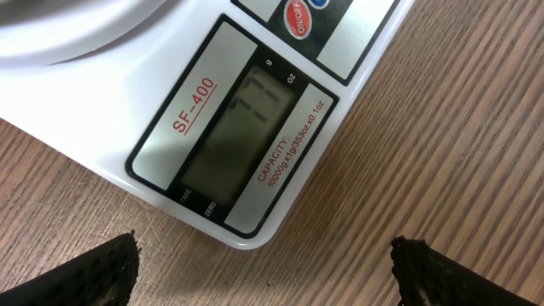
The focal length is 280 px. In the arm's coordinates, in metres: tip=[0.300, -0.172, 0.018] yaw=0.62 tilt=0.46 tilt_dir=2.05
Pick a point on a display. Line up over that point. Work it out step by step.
Display: pixel (227, 157)
Where the gripper would land: (268, 237)
Offset right in the image: about -0.016 m
Offset up in the image: about 0.032 m
Image right, in the arm's axes = (cos(yaw), sin(yaw)) = (cos(0.62), sin(0.62)) = (0.814, 0.581)
Image up, in the arm's axes = (-sin(yaw), cos(yaw)) = (-0.581, 0.814)
Move = offset right * image right + offset up * image up = -0.016 * (0.814, 0.581) + 0.032 * (-0.581, 0.814) = (-0.032, 0.017) m
Goal = tip + move = (0.300, -0.172) + (-0.032, 0.017) = (0.268, -0.155) m
Length of the move = sqrt((-0.032)^2 + 0.017^2) = 0.036 m
Lined up to begin with (within 0.02 m)? 0.036 >= 0.02, so no
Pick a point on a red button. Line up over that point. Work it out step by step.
Red button: pixel (297, 16)
Where the gripper would land: (268, 237)
Offset right in the image: about 0.011 m
Offset up in the image: about 0.087 m
Image right, in the arm's axes = (cos(yaw), sin(yaw)) = (cos(0.62), sin(0.62)) = (0.814, 0.581)
Image up, in the arm's axes = (-sin(yaw), cos(yaw)) = (-0.581, 0.814)
Move = offset right * image right + offset up * image up = 0.011 * (0.814, 0.581) + 0.087 * (-0.581, 0.814) = (-0.042, 0.077) m
Goal = tip + move = (0.300, -0.172) + (-0.042, 0.077) = (0.258, -0.095) m
Length of the move = sqrt((-0.042)^2 + 0.077^2) = 0.088 m
Lined up to begin with (within 0.02 m)? 0.088 >= 0.02, so no
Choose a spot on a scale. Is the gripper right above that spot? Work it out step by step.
Scale: pixel (197, 110)
Where the gripper would land: (268, 237)
Offset right in the image: about -0.026 m
Offset up in the image: about 0.049 m
Image right, in the arm's axes = (cos(yaw), sin(yaw)) = (cos(0.62), sin(0.62)) = (0.814, 0.581)
Image up, in the arm's axes = (-sin(yaw), cos(yaw)) = (-0.581, 0.814)
Move = offset right * image right + offset up * image up = -0.026 * (0.814, 0.581) + 0.049 * (-0.581, 0.814) = (-0.050, 0.025) m
Goal = tip + move = (0.300, -0.172) + (-0.050, 0.025) = (0.250, -0.147) m
Length of the move = sqrt((-0.050)^2 + 0.025^2) = 0.056 m
Lined up (within 0.02 m)? 0.056 >= 0.02, so no
